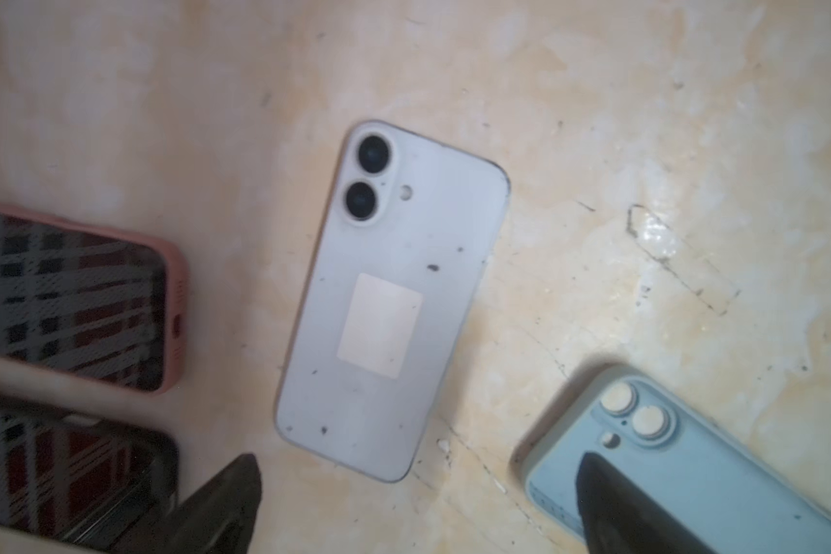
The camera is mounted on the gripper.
> If this photo were rotated 90 degrees counterclockwise, would the dark phone @ (47, 478) be above or below the white phone @ (392, 301)?
1: above 2: below
2
> Which half, bottom or top, does the pink-cased phone @ (72, 297) occupy after the frame is given a three-quarter turn clockwise?
1: top 2: bottom
2
> Would the claim 'the pink-cased phone @ (72, 297) sits to the left of the white phone @ (392, 301) from the camera's view' be accurate?
1: yes 2: no
1
> Was the camera aimed too far right to have the light blue phone case @ (691, 483) centred?
1: no 2: yes
1
> If the light blue phone case @ (691, 483) were pushed to the right in the image, would it end up nearer the photo's centre?
1: no 2: yes
1
